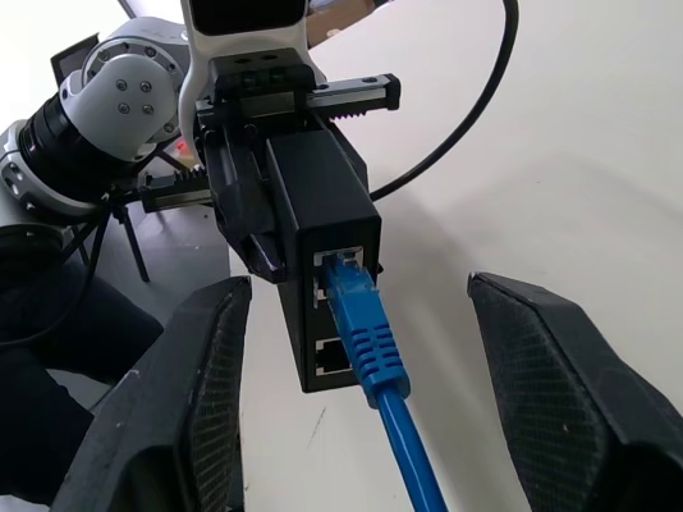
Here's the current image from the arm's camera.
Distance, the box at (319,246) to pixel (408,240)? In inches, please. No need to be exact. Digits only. 8
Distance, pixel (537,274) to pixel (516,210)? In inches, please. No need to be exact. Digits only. 2
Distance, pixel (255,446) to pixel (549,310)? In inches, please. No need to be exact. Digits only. 8
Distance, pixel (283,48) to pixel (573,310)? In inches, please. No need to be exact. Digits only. 5
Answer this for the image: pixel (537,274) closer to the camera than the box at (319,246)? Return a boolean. false
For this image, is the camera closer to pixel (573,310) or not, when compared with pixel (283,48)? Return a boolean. true
